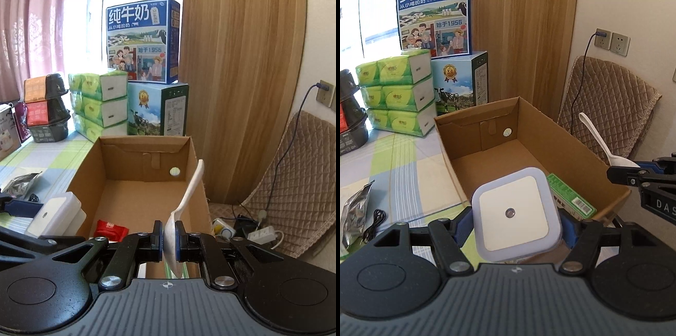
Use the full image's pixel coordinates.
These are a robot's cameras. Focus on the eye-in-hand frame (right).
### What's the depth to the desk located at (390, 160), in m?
The desk located at (390, 160) has a depth from the camera of 0.469 metres.

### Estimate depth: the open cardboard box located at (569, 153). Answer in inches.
The open cardboard box located at (569, 153) sits 14.0 inches from the camera.

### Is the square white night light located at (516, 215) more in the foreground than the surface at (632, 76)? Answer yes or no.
yes

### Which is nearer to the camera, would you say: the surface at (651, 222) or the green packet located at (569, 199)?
Comparing the surface at (651, 222) and the green packet located at (569, 199), the smaller distance from the camera belongs to the green packet located at (569, 199).

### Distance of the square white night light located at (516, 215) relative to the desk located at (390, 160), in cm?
The segment joining the desk located at (390, 160) and the square white night light located at (516, 215) has a length of 47.9 centimetres.

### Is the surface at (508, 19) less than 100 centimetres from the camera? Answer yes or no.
yes

